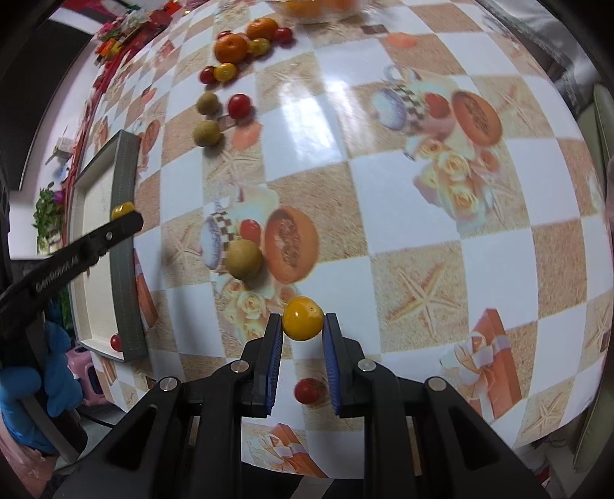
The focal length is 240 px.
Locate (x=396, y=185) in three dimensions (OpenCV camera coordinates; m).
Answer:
(0.062, -0.050, 0.140)

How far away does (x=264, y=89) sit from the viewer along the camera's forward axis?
0.173 meters

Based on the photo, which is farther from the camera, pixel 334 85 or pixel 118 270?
pixel 118 270

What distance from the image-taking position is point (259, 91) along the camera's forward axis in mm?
175

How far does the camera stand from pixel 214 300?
0.187 meters

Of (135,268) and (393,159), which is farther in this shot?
(135,268)

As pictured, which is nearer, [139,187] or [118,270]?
[118,270]

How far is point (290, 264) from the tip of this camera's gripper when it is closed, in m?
0.050

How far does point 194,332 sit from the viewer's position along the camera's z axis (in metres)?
0.196

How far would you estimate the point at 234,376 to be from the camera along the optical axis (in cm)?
6.7

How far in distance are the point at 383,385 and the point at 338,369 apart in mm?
16

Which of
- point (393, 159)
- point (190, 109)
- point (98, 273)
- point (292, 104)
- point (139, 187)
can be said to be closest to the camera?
point (393, 159)

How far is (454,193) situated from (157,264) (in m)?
0.268

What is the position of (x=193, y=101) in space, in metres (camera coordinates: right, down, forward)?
(-0.122, -0.183, 0.203)

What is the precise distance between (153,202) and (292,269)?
0.181 meters

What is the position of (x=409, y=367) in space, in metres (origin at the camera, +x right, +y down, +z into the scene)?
(0.073, 0.071, 0.136)

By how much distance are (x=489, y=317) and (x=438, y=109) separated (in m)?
0.152

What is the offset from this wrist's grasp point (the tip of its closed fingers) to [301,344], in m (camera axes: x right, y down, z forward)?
(-0.001, 0.023, 0.033)

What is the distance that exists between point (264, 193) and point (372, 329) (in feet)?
0.407

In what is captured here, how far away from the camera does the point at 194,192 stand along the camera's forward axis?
0.642 feet

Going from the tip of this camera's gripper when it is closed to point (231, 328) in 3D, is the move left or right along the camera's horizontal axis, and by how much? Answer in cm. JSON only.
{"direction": "left", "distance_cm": 5.8}

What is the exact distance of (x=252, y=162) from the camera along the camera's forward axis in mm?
175

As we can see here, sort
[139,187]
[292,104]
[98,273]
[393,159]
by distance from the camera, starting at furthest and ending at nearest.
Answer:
[98,273], [139,187], [292,104], [393,159]

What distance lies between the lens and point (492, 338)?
0.379ft

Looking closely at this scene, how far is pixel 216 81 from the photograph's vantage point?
194 mm

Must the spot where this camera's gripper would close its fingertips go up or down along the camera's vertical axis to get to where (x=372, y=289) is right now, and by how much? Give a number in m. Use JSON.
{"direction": "up", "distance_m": 0.019}

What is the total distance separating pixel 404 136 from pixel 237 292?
0.557 ft
